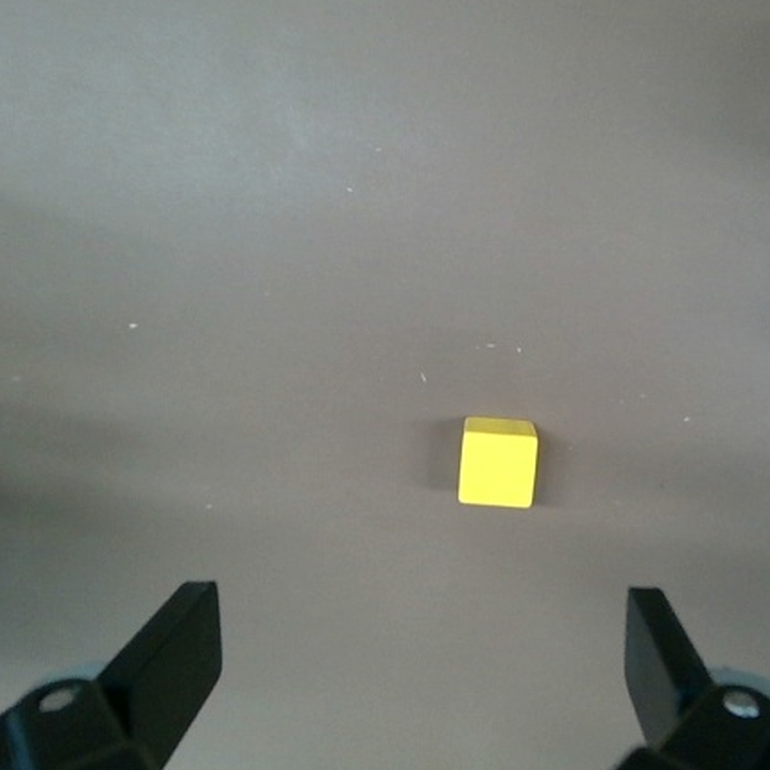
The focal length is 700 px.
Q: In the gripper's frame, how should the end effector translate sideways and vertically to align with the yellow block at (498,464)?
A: Right: 0.029 m, then down: 0.050 m
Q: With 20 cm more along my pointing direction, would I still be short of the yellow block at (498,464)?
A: Yes
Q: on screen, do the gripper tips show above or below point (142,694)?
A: Above
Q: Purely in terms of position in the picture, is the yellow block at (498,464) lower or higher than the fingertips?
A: Higher
